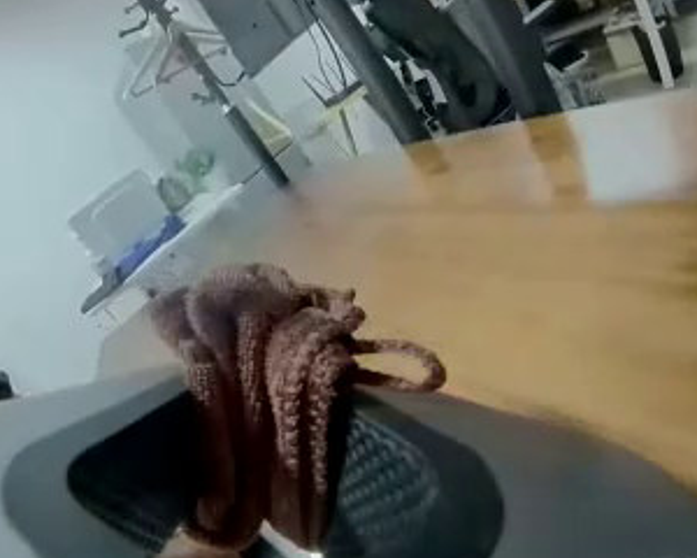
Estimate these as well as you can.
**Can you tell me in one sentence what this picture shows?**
A tilted, slightly blurry view of a room shows a bunched brown cloth with a loop held up close to the camera, with a shiny wooden surface behind it and a coat stand and other furniture in the background.

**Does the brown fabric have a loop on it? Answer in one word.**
Yes

**What's the camera depth reading for the point at (19, 268) (meters)? Format: JSON**
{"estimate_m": 1.497}

**Give me the range from the camera to the point at (145, 38). [meters] Format: JSON**
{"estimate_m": 1.153}

**Check: the point at (59, 310) nearer than 3 meters to camera? Format: JSON**
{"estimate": true}

**Taking 0.045 meters as the threshold, is the cloth seen at (266, 384) beyond it from the camera? Format: JSON**
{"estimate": true}

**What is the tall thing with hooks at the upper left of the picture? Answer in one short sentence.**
It looks like a coat stand.

